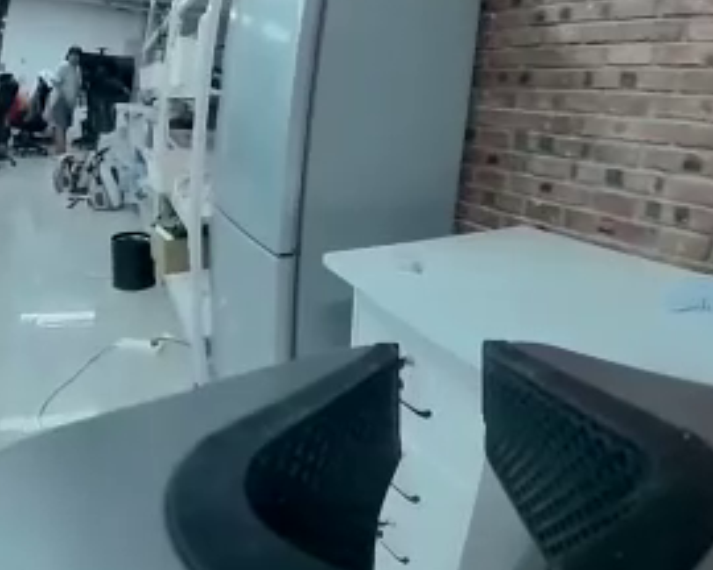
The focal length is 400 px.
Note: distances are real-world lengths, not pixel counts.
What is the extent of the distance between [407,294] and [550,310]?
0.672 feet

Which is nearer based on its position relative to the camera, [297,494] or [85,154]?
[297,494]

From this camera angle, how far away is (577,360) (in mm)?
99

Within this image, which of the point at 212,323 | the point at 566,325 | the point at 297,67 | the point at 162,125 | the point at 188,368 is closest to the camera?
the point at 566,325

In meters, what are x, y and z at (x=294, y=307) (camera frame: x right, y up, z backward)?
(-0.137, -0.051, -0.927)

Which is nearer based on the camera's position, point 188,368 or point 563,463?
point 563,463

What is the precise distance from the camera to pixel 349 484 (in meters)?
0.113

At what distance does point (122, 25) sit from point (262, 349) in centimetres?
431.1

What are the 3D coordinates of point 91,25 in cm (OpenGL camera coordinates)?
(-289.4, 238.4, -328.0)

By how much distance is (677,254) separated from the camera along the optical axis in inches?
27.29

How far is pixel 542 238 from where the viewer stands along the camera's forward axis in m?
0.887

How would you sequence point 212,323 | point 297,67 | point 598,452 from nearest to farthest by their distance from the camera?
point 598,452 → point 297,67 → point 212,323

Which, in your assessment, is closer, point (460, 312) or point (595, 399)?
point (595, 399)

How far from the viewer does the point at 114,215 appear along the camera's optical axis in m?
3.293

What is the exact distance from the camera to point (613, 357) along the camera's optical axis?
416mm

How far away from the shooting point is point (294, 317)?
3.082 feet

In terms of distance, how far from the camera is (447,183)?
106.2 cm

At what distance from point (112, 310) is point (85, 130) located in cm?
263.1

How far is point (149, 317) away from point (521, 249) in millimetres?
1772

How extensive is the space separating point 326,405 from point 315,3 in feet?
2.602

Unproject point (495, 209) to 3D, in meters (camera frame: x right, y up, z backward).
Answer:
(0.392, 0.203, -1.080)

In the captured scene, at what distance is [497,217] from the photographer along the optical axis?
1077 mm

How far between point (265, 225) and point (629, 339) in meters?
0.718
